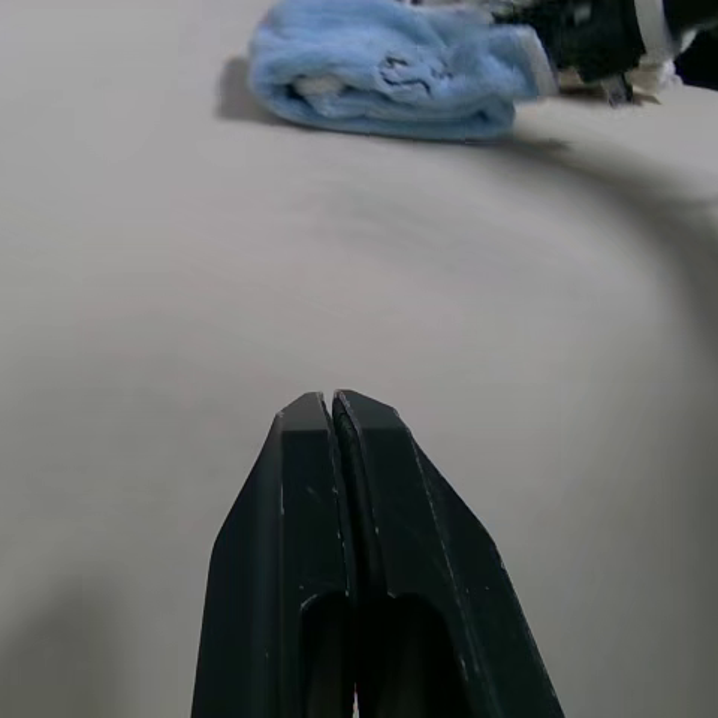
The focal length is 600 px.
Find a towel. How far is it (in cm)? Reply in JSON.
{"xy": [391, 68], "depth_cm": 32.7}
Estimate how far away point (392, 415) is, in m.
0.08
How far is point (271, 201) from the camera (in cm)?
27.0
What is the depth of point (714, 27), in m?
0.29
